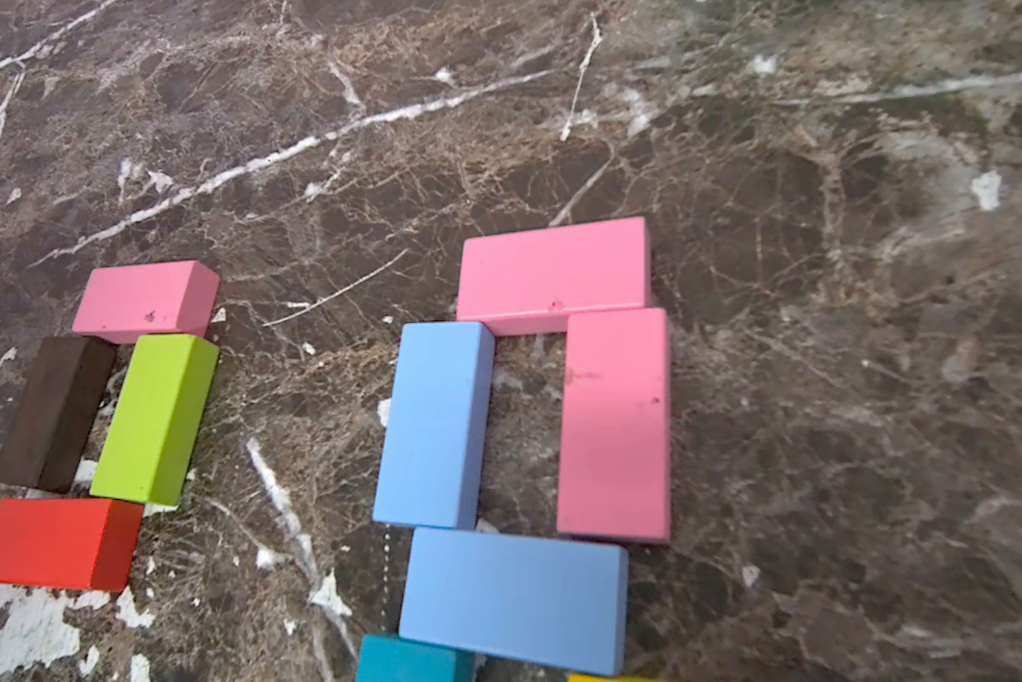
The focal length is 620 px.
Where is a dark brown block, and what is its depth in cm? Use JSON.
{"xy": [71, 366], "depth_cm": 25.9}
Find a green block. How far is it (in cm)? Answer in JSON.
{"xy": [157, 416], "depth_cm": 23.4}
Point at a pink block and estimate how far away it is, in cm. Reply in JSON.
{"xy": [617, 343], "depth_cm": 17.9}
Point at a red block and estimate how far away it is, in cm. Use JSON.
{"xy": [59, 543], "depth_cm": 22.8}
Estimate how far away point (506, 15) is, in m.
0.261
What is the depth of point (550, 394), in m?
0.197
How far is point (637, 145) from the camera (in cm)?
21.7
